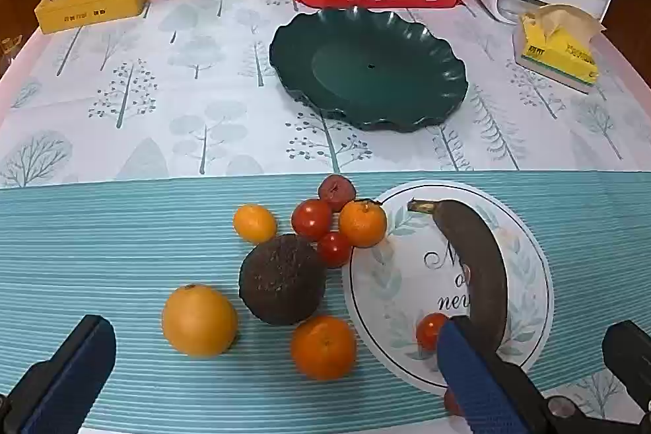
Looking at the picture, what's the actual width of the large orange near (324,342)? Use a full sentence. The physical width of the large orange near (324,342) comes out to 4.4 cm.
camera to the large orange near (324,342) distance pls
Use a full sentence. The large orange near (324,342) is at a depth of 25.3 cm.
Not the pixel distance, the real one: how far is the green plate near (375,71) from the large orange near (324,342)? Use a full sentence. Measured point to point, the green plate near (375,71) and the large orange near (324,342) are 33.6 cm apart.
